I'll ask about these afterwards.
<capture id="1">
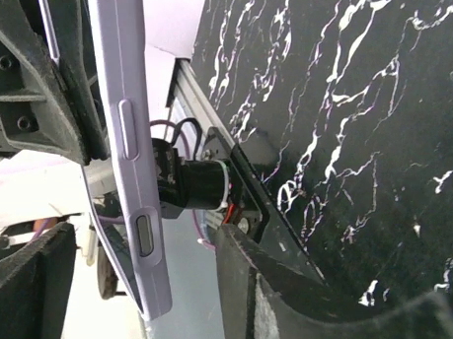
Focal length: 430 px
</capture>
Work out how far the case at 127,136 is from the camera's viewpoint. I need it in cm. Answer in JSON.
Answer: {"answer_cm": 10.8}
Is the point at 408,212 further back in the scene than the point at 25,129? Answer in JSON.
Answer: {"answer": true}
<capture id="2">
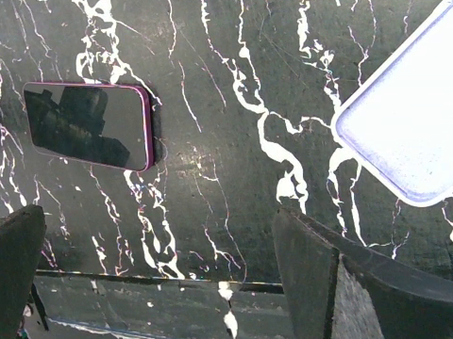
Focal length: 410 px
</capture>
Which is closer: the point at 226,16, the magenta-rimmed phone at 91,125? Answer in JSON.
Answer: {"answer": "point at 226,16"}
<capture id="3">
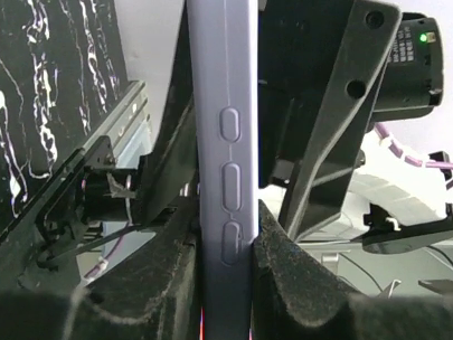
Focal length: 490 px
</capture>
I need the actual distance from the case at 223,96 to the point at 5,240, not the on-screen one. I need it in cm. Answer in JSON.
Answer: {"answer_cm": 38.6}
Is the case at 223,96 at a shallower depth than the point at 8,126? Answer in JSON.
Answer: {"answer": true}
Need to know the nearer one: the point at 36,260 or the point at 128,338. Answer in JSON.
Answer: {"answer": "point at 128,338"}
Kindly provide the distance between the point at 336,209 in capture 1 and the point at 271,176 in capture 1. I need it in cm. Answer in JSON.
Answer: {"answer_cm": 10.8}
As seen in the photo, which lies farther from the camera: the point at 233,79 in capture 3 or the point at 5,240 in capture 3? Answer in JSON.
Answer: {"answer": "point at 5,240 in capture 3"}
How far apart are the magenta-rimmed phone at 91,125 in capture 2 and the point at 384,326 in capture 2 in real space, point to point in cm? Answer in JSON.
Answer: {"answer_cm": 31.4}
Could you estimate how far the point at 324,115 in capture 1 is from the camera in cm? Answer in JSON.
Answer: {"answer_cm": 38.5}
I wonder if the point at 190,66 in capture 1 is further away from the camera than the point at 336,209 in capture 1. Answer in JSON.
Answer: {"answer": true}
